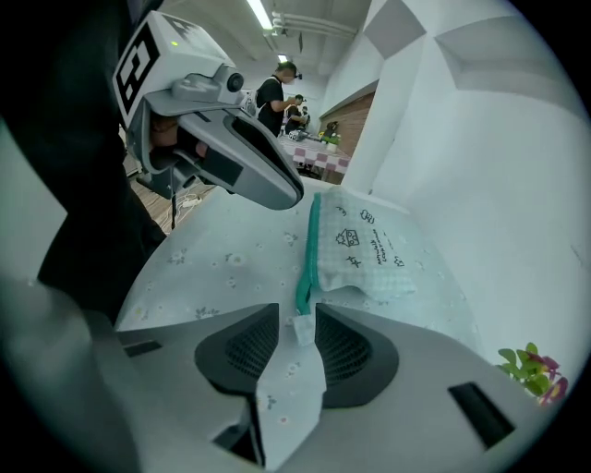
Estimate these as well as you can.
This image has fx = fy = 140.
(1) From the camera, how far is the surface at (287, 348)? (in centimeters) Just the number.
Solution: 11.2
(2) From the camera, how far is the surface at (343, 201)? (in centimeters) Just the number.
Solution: 18.3
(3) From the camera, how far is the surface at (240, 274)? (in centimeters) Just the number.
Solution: 15.8
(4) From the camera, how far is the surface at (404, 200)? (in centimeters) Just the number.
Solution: 52.3
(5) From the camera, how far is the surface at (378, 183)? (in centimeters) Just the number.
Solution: 50.7
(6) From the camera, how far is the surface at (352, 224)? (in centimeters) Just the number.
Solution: 17.6
